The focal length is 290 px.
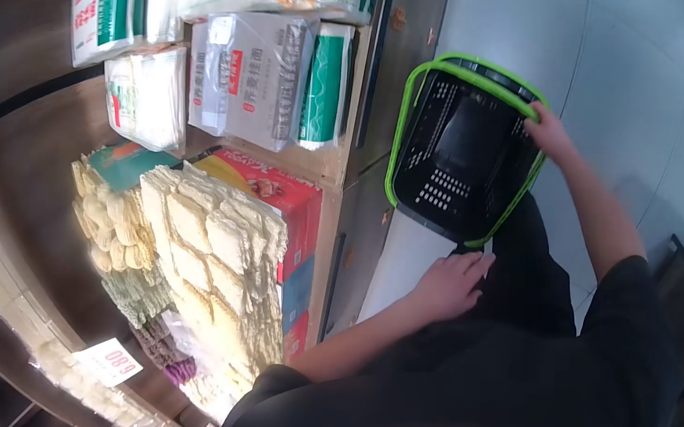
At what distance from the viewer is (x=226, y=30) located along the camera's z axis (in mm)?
423

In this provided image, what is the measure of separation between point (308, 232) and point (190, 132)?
41.6 cm

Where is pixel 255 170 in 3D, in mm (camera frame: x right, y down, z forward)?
(-213, -108, 688)

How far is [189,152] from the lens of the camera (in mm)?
669

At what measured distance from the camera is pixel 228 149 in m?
0.746

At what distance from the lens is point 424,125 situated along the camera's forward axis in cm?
82.0

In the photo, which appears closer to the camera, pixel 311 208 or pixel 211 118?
pixel 211 118

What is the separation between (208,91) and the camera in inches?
19.04

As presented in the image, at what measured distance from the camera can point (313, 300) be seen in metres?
0.886

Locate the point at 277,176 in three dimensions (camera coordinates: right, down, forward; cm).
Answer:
(-15.6, -9.0, 68.4)

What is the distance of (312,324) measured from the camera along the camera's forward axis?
3.093 ft

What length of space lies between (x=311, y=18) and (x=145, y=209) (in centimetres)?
55.3

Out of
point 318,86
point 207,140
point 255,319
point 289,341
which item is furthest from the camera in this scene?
point 289,341

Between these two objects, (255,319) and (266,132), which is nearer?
(266,132)

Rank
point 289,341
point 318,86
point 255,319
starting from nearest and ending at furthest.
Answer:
1. point 318,86
2. point 255,319
3. point 289,341

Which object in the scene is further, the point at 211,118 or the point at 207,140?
the point at 207,140

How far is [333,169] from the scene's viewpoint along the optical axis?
0.640m

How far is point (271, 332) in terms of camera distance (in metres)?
0.758

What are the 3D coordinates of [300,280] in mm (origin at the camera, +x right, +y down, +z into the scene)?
(-118, 191, 797)

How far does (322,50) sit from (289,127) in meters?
0.145

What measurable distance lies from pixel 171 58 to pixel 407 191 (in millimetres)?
779

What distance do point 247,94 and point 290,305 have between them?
586mm

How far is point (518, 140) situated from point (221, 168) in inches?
39.29
